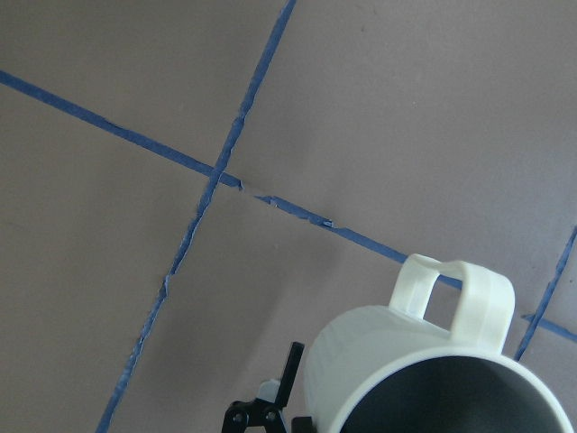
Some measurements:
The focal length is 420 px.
How far is point (412, 326) from where the picture was taken?
Answer:
By my estimate, point (412, 326) is 212 millimeters from the camera.
If I'm looking through this camera, how far away is point (371, 249)?
Answer:
From where the picture was taken, point (371, 249) is about 435 millimeters away.
How far off is point (16, 212) from point (412, 326)?
Answer:
The vector from point (412, 326) to point (16, 212) has a length of 347 millimeters.
Report the point-to-point distance between point (371, 249) and point (563, 46).
Answer:
A straight line from point (371, 249) to point (563, 46) would be 305 millimeters long.
Compared with point (16, 212), is point (440, 99) closer to the camera?
Answer:
no
Are the camera and point (563, 46) separated by more than 200 millimeters?
Answer:
yes
